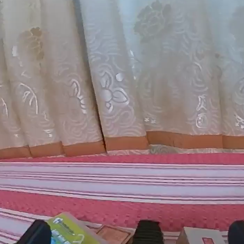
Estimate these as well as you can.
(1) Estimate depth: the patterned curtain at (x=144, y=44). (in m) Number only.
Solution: 0.402
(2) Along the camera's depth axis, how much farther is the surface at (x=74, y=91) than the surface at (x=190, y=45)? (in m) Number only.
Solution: 0.062
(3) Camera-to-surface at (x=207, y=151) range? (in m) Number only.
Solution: 0.409
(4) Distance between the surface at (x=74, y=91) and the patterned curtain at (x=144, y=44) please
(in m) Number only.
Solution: 0.164
